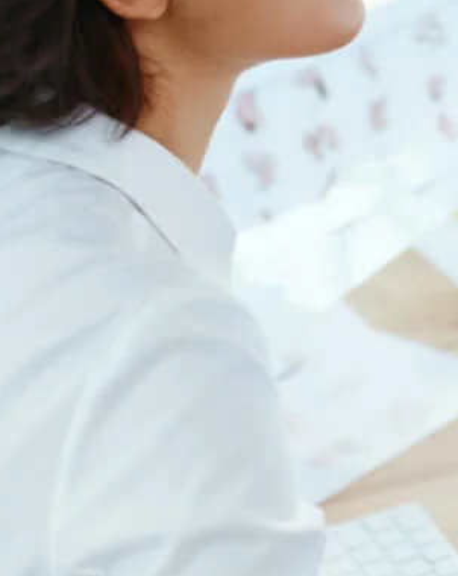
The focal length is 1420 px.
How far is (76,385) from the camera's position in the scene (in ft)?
1.91

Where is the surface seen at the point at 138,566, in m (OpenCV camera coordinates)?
(-0.03, 0.11, 0.55)

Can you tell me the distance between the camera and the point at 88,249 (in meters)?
0.61

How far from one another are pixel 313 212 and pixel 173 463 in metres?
0.65

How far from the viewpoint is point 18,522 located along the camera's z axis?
1.95 ft

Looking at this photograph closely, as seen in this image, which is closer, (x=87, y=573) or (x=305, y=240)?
(x=87, y=573)

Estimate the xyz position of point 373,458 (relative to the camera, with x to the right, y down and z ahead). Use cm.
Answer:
(10, 11, 94)

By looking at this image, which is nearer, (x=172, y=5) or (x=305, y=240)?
(x=172, y=5)

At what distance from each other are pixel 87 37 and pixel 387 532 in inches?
14.3

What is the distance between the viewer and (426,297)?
112cm

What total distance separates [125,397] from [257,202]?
611 millimetres

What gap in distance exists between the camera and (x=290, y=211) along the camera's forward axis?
1178 millimetres

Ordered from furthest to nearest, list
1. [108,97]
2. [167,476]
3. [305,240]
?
[305,240]
[108,97]
[167,476]

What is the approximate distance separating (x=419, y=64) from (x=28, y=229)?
68 centimetres

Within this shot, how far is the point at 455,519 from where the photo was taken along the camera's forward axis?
0.88m

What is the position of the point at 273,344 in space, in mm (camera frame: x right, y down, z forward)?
(34, 42, 1062)

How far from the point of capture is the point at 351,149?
47.2 inches

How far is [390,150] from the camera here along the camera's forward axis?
1.22 meters

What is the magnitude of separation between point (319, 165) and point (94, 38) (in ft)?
1.74

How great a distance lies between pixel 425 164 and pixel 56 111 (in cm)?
62

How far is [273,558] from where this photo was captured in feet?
1.87

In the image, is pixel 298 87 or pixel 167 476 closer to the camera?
pixel 167 476

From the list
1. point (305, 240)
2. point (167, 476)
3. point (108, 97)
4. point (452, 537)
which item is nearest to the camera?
point (167, 476)
